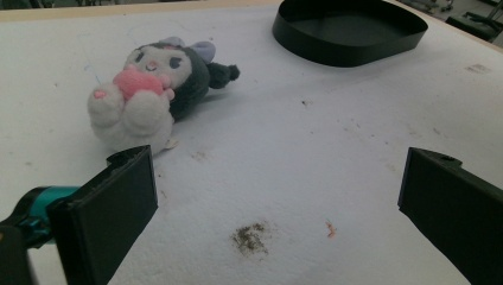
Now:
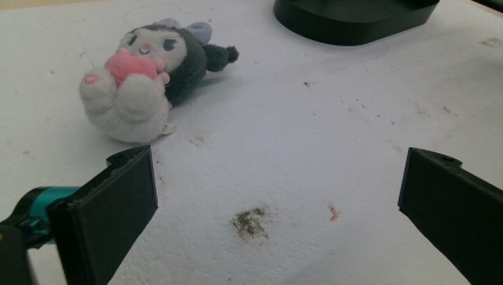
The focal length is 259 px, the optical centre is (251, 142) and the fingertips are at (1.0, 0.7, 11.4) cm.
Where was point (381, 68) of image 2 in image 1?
[375, 89]
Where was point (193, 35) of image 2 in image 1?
[198, 53]
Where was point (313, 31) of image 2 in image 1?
[310, 52]
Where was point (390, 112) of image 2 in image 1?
[384, 132]
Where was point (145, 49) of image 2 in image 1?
[152, 66]
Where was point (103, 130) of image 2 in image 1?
[108, 143]
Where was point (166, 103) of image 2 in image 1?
[170, 119]
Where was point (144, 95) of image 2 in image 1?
[151, 111]
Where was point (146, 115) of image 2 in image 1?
[152, 131]
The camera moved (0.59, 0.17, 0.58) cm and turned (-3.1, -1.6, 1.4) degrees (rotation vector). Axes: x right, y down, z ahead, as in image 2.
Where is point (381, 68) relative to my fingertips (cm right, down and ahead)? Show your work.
Same point in image 1: (375, 89)
Lens distortion: small
Corrected for the turn = (375, 89) rotated by (3.1, 1.6, -1.4) degrees = (384, 70)
Parallax in x = 384 − 381 = 3 px, too small to triangulate
Depth by eye ≈ 29.9 cm
Right of the camera ≈ 15.1 cm
Down from the camera ≈ -8.7 cm
From the fingertips = (right, down, depth) − fingertips = (15.1, -8.7, 29.9) − (1.0, 0.7, 11.4) = (14.1, -9.4, 18.5) cm
Between the fingers? no
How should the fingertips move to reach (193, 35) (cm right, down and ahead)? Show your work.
Same point in image 1: (198, 53)
Lens distortion: small
Corrected for the turn = (198, 53) rotated by (3.1, 1.6, -1.4) degrees = (202, 39)
Parallax in x = 202 − 193 = 9 px, too small to triangulate
Depth by eye ≈ 21.2 cm
Right of the camera ≈ -4.8 cm
Down from the camera ≈ -8.9 cm
From the fingertips = (right, down, depth) − fingertips = (-4.8, -8.9, 21.2) − (1.0, 0.7, 11.4) = (-5.8, -9.6, 9.8) cm
Between the fingers? no
